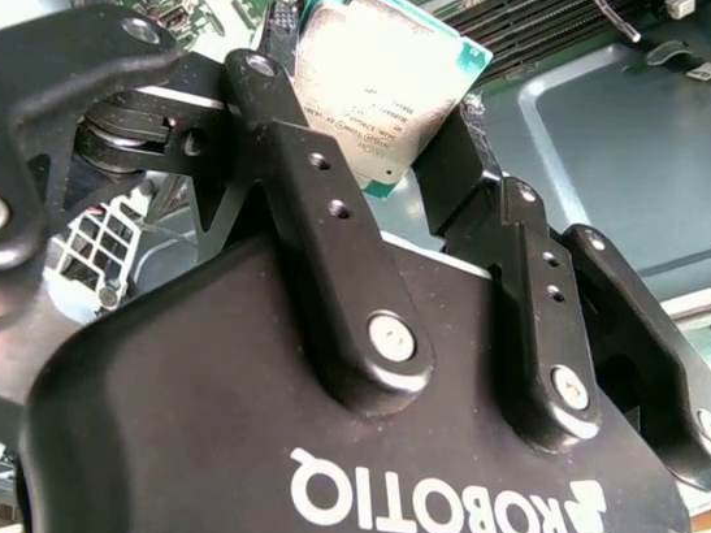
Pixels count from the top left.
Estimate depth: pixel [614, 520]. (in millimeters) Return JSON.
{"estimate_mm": 83}
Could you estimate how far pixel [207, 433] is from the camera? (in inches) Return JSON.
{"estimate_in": 2.6}
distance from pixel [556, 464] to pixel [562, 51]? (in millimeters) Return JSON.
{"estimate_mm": 219}
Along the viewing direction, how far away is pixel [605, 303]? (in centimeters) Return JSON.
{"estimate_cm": 13.0}
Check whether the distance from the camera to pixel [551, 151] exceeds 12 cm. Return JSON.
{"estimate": true}
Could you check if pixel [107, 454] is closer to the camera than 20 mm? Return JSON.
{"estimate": false}
